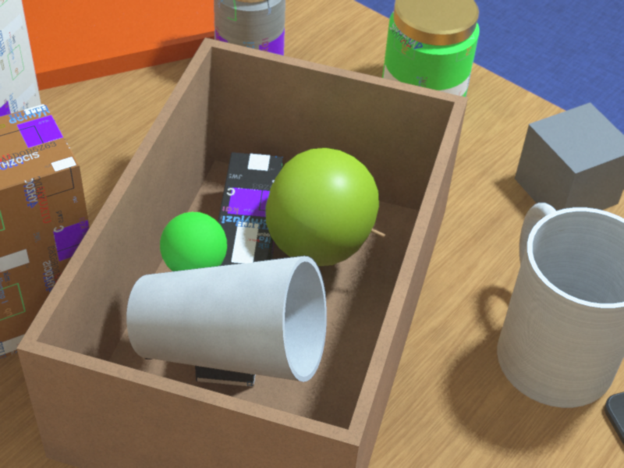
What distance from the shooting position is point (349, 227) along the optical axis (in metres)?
0.73

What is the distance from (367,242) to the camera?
0.82 m

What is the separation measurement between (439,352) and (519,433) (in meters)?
0.08

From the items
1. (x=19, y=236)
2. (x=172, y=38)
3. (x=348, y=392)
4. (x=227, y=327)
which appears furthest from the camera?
(x=172, y=38)

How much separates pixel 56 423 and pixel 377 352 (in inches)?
8.02

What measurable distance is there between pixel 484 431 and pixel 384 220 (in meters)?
0.20

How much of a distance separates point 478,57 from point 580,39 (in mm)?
230

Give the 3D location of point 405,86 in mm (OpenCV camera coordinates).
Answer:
(67, -106, 770)

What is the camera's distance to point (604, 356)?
0.69 m

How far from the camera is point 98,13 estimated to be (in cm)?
100.2

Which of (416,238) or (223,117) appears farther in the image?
(223,117)

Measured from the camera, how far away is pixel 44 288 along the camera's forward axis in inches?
28.01

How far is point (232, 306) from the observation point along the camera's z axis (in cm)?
61.7

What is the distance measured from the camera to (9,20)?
2.459 feet

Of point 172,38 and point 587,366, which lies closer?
point 587,366

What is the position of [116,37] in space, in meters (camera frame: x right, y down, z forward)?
(-0.179, -0.180, 0.979)

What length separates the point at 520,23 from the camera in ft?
7.30
